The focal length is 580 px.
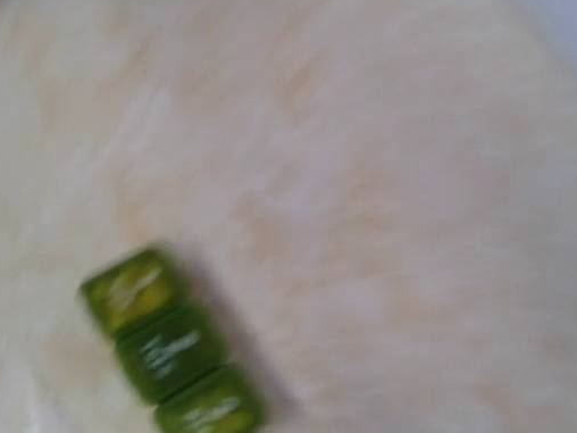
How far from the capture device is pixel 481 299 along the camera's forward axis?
298 mm

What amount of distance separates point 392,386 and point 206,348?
0.306 feet

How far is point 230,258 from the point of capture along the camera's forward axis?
0.279 m

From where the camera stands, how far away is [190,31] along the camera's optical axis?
338 mm

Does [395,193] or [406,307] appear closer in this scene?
[406,307]

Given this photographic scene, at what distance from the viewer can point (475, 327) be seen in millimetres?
290

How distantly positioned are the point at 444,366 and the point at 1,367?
0.206 m

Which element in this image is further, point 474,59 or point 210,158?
point 474,59

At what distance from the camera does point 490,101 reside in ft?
1.202

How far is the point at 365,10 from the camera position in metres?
0.379

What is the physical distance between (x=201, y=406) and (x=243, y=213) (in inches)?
4.12

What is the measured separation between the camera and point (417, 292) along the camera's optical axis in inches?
11.49

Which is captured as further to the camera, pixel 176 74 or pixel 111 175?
pixel 176 74

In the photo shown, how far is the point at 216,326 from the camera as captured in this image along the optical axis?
261mm

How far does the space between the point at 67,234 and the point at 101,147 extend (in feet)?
0.168

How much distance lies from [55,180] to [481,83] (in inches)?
10.74

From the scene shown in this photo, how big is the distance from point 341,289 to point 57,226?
141 mm

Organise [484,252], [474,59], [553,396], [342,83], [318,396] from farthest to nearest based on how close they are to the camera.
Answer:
[474,59]
[342,83]
[484,252]
[553,396]
[318,396]

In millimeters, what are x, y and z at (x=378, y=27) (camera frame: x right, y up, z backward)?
(60, 126, -375)

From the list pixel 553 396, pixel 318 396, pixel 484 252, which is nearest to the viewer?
pixel 318 396

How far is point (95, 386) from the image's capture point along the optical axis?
9.41 inches

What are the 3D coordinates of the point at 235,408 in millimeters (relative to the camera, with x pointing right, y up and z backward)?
(-21, -76, -224)

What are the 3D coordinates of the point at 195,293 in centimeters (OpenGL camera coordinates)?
(-4.3, -3.6, -26.7)
